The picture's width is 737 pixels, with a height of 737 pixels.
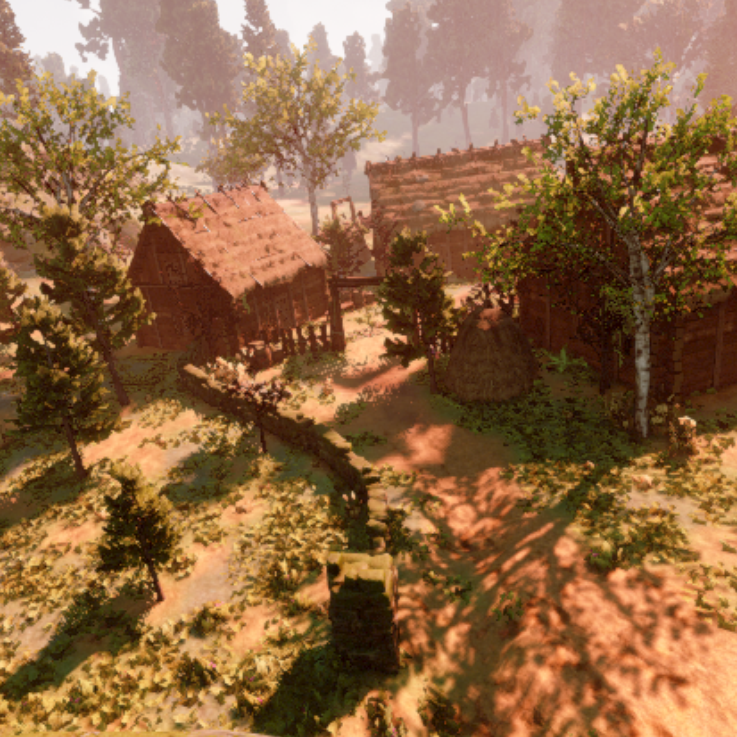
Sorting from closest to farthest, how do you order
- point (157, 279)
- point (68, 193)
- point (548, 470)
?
point (548, 470) < point (68, 193) < point (157, 279)

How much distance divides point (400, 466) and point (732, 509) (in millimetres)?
8443

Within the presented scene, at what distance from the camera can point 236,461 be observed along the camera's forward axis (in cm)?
1927

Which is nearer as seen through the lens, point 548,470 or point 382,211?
point 548,470

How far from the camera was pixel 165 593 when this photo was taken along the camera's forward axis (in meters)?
13.6

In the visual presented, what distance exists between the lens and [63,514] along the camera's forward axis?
16834mm

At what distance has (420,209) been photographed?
128ft

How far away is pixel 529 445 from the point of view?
18070 millimetres

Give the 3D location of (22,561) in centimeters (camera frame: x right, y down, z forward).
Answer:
(-955, 529, 1514)

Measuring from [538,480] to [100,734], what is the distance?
13.0m

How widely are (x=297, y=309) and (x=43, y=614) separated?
2122cm

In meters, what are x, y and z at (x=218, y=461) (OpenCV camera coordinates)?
(-5.18, 3.15, 19.25)

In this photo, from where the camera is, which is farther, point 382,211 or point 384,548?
point 382,211

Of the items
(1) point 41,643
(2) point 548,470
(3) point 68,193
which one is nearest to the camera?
(1) point 41,643

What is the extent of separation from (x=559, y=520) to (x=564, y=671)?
14.6 ft

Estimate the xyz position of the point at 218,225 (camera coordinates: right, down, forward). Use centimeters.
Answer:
(-811, -768, 2979)

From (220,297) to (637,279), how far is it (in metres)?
18.4

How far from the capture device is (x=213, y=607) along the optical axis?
12.7 m

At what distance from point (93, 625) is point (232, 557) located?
3.49 metres

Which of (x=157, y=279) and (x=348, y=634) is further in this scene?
(x=157, y=279)

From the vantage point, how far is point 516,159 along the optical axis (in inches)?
1564

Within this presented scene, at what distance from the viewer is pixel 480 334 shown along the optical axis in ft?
68.8

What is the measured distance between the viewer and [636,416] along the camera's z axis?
57.8 ft
